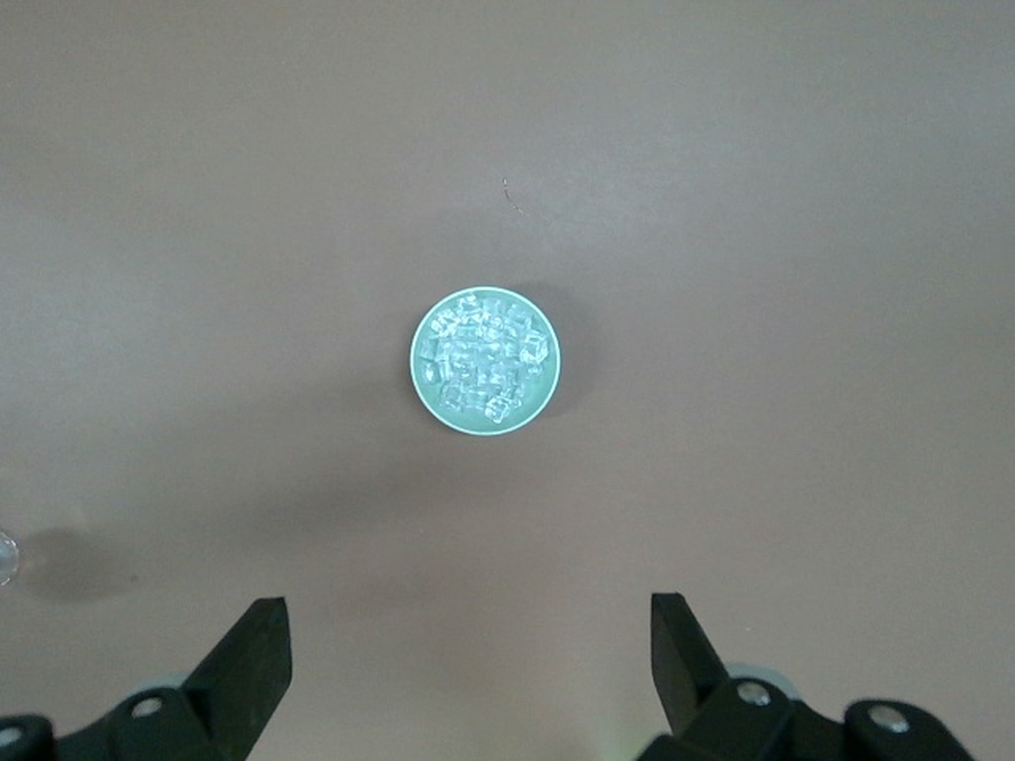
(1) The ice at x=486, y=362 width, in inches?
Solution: For the ice at x=486, y=362, the width is 4.3 in.
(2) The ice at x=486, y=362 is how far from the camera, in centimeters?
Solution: The distance from the camera to the ice at x=486, y=362 is 57.3 cm.
